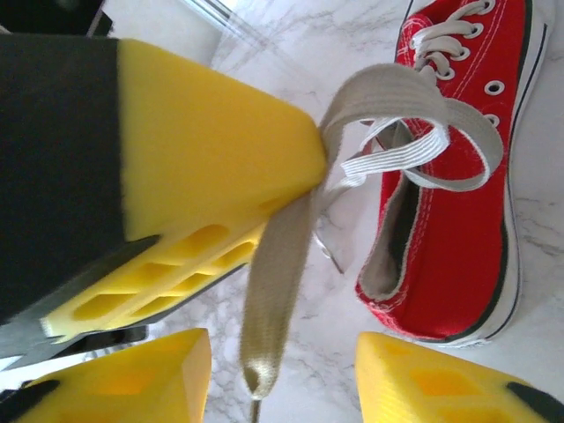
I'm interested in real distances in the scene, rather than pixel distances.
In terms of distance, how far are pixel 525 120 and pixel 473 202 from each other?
0.081 metres

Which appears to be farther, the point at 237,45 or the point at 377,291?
the point at 237,45

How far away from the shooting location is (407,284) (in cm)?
13.4

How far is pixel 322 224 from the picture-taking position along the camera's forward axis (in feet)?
0.937

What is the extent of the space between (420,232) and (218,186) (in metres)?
0.114

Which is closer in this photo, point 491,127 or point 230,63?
point 491,127

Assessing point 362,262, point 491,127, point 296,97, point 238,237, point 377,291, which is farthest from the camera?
point 296,97

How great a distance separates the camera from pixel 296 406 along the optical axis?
239 millimetres

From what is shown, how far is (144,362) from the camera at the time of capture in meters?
0.072

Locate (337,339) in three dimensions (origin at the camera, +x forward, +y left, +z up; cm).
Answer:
(23.2, -3.8, -8.4)

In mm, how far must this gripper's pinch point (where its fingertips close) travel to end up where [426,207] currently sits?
91

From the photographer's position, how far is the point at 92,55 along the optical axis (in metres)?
0.055

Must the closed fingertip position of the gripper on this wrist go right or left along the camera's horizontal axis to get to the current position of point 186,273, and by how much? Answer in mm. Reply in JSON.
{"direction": "left", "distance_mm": 20}

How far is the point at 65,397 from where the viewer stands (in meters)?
0.060

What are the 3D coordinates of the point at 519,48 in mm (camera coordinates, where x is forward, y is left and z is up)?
(170, -118, 82)

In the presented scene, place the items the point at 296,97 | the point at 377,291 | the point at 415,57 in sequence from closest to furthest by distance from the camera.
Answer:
the point at 377,291 < the point at 415,57 < the point at 296,97

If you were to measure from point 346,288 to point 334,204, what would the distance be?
0.072 meters

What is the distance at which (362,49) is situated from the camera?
1.070 ft

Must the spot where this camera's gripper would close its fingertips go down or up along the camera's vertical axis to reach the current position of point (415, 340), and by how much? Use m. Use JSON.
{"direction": "down", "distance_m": 0.024}

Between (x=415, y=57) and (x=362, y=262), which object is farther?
(x=362, y=262)

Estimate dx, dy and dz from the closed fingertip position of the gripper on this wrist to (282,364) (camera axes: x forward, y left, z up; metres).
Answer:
(0.171, 0.000, -0.078)

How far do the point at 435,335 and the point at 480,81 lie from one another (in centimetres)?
12.6

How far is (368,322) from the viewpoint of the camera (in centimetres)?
21.9

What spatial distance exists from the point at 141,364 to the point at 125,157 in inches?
1.79

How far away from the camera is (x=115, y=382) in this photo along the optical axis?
0.234 feet

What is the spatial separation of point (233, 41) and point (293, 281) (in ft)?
2.256

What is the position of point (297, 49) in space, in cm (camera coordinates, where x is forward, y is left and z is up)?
(43.4, -2.0, 20.7)
